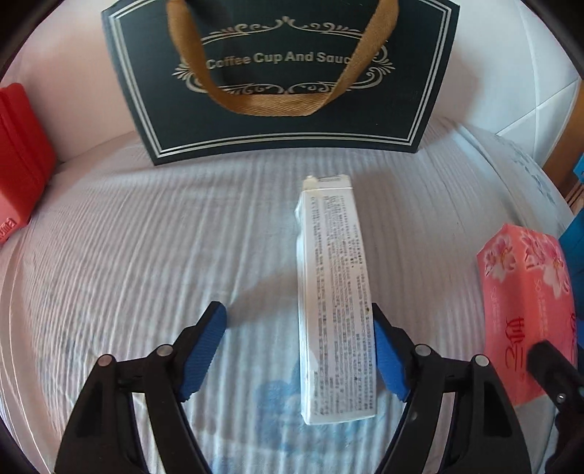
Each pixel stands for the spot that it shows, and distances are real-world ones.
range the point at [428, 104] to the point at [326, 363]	22 centimeters.
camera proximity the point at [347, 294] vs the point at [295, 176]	The point at [347, 294].
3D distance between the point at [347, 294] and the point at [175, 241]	12 centimeters.
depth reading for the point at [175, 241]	15 centimeters.
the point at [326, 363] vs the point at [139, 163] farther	The point at [139, 163].
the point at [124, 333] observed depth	11 centimeters.
